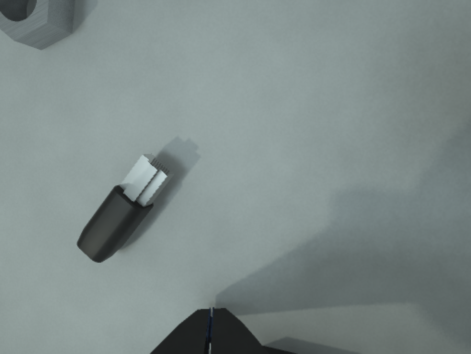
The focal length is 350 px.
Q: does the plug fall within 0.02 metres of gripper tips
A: no
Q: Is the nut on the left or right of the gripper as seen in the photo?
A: left
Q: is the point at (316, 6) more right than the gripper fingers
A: yes
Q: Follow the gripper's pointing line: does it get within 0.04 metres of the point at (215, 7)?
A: no
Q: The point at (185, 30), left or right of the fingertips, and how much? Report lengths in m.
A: 0.009 left
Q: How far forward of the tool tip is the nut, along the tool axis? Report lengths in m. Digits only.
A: 0.013
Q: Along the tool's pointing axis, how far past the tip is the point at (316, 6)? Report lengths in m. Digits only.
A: 0.007
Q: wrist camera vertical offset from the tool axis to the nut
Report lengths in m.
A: 0.104 up
